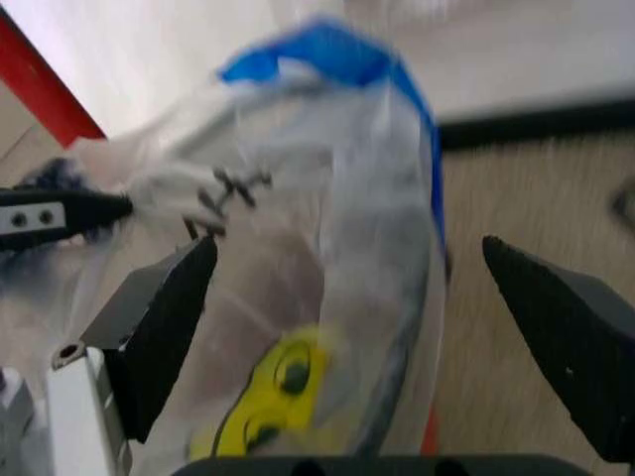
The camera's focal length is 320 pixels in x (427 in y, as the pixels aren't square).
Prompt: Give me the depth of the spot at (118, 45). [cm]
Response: By my estimate, the spot at (118, 45) is 58.6 centimeters from the camera.

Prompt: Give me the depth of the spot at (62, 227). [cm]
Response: By my estimate, the spot at (62, 227) is 17.3 centimeters from the camera.

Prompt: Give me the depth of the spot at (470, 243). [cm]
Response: By my estimate, the spot at (470, 243) is 41.2 centimeters from the camera.

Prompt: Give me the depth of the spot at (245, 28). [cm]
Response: By my estimate, the spot at (245, 28) is 48.1 centimeters from the camera.

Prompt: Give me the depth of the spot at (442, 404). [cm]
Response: By my estimate, the spot at (442, 404) is 34.0 centimeters from the camera.

